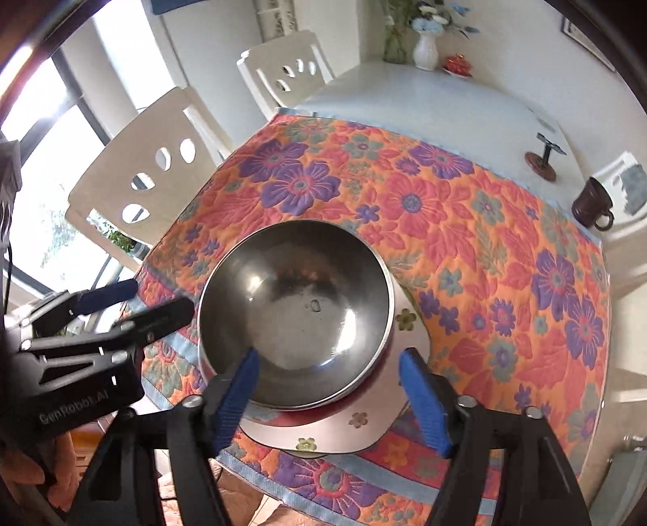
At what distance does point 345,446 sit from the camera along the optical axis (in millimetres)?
173

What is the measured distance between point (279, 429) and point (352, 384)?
11.6 cm

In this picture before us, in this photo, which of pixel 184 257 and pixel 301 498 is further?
pixel 184 257

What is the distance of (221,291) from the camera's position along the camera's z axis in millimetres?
163

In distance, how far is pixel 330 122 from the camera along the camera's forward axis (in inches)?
16.43

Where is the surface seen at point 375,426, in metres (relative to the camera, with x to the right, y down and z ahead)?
(0.041, 0.114, 0.178)

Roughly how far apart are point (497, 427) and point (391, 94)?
0.694 m

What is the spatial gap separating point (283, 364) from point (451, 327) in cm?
18.3

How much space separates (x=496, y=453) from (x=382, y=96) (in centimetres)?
72.7

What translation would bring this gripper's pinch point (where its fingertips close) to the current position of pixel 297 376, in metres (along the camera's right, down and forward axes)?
(-0.020, 0.023, 0.030)

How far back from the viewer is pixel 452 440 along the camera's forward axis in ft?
0.205

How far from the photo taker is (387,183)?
331 mm

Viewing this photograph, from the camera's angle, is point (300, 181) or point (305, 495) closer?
point (305, 495)

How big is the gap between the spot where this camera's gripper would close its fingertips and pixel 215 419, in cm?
7.1

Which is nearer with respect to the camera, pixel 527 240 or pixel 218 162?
pixel 527 240

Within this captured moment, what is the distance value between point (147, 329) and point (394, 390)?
182mm

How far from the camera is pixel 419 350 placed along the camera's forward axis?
19.4 centimetres

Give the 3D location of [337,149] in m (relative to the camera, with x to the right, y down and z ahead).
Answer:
(0.020, -0.228, 0.370)

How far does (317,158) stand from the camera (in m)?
0.365

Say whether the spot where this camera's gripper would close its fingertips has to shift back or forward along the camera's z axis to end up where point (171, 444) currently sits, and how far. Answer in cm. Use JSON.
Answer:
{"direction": "back", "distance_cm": 7.6}

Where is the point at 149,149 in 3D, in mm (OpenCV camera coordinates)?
(-338, -265, 334)

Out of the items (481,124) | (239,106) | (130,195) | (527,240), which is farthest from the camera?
(239,106)

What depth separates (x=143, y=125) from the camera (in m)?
0.299

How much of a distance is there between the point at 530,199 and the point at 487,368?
31.5 centimetres

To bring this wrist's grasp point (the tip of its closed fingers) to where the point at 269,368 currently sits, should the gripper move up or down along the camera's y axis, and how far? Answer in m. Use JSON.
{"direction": "down", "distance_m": 0.020}

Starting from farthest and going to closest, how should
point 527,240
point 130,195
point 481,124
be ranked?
point 481,124 → point 130,195 → point 527,240

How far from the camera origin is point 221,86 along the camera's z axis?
0.697 meters
